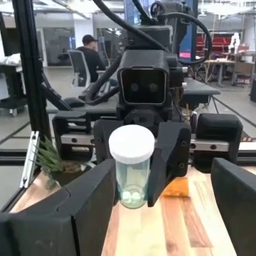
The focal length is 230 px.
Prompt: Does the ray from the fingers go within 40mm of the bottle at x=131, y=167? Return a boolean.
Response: true

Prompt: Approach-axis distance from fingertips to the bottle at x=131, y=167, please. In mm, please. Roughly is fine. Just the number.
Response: 23

